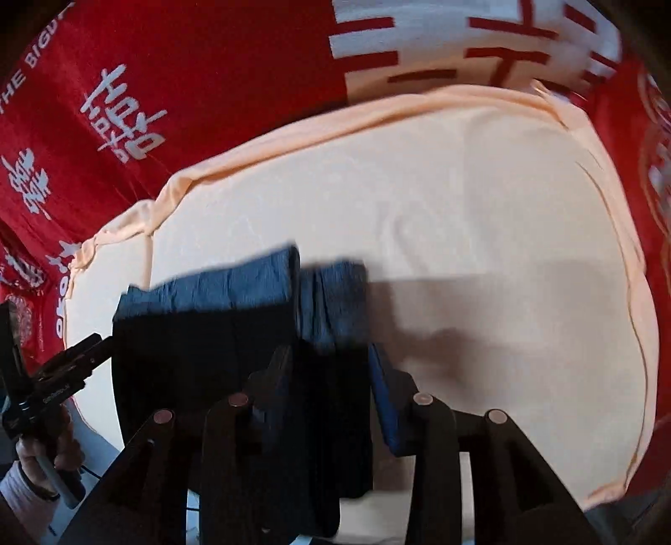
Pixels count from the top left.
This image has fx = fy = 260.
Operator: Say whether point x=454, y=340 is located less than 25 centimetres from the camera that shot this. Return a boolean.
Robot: true
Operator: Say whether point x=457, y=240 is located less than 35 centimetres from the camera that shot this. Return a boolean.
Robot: true
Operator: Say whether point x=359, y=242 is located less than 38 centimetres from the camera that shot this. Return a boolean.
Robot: true
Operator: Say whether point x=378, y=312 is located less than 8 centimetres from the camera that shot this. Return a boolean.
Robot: false
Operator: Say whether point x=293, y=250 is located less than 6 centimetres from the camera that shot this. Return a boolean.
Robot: false
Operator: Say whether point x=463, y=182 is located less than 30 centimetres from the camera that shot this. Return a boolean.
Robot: true
